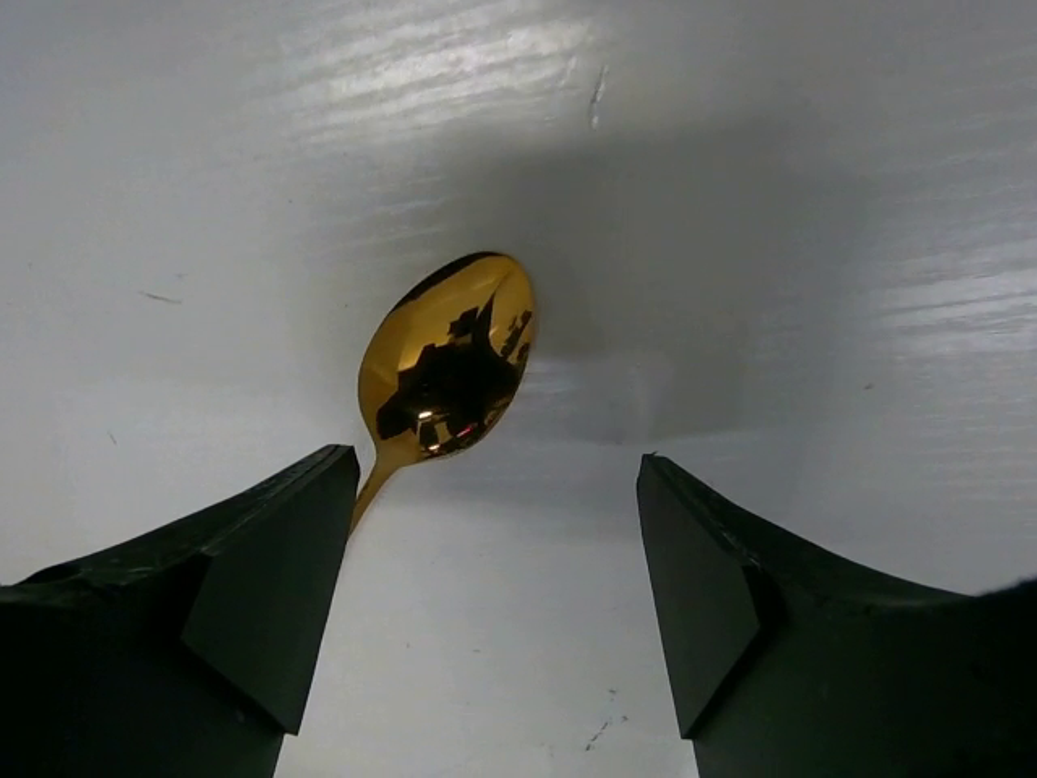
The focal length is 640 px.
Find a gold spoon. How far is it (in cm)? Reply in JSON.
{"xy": [444, 360], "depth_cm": 14.1}
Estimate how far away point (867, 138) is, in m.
0.117
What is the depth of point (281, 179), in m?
0.139
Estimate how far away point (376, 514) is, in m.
0.187
